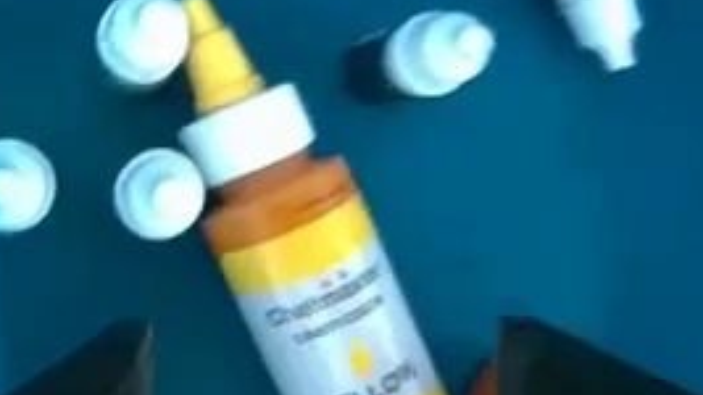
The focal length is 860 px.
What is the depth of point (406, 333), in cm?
19.3
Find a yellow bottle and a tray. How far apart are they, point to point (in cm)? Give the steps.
Yellow bottle: pixel (319, 317), depth ~ 18.5 cm
Tray: pixel (43, 314), depth ~ 20.4 cm
Gap in the image plane ~ 6.4 cm
Depth gap = 20.4 - 18.5 = 1.9 cm
Straight-line distance = sqrt(gap in the image plane**2 + depth gap**2) = sqrt(6.4**2 + 1.9**2) = 6.7 cm
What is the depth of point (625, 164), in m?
0.241
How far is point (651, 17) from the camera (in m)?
0.241
